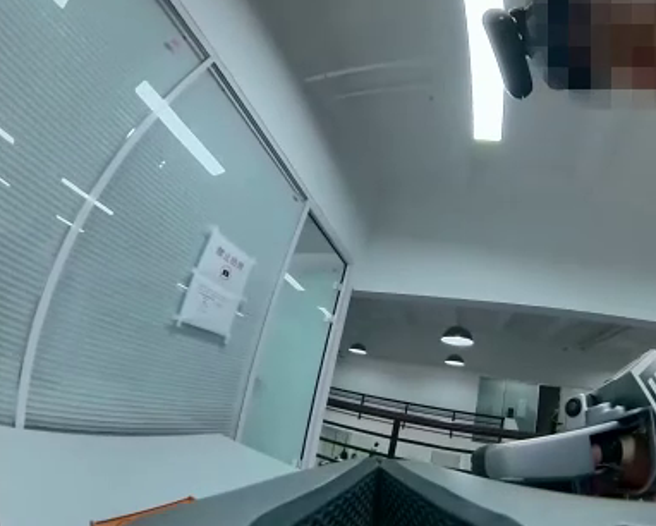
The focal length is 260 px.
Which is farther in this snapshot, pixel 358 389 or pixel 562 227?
pixel 358 389

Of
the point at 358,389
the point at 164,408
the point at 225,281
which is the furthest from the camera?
the point at 358,389

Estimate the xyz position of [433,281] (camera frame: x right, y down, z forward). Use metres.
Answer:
(1.037, 0.153, 2.425)

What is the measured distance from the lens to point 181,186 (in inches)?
45.00

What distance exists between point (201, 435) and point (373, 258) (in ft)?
7.54

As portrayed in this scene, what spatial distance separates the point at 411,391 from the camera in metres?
5.33

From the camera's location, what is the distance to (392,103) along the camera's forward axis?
2381 mm

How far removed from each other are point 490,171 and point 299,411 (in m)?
3.16

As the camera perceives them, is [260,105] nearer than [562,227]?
Yes

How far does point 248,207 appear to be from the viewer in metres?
1.50

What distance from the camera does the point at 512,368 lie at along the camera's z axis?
4.68 meters

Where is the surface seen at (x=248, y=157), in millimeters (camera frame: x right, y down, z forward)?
(-457, -602, 1492)

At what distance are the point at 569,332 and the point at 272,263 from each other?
6.51 metres

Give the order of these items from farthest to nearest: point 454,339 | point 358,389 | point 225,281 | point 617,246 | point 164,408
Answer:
point 358,389 > point 454,339 > point 617,246 > point 225,281 > point 164,408

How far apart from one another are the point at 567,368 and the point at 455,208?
536.8cm

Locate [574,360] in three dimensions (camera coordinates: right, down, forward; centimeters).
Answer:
(595.3, 209.2, 421.7)

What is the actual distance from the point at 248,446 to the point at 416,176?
315.9 centimetres

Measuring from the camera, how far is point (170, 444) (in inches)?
33.01

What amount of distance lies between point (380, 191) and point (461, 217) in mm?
1087

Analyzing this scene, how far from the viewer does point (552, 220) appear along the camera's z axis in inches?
87.39

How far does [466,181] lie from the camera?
2.77m

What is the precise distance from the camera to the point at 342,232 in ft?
8.17

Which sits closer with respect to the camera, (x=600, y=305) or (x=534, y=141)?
(x=600, y=305)
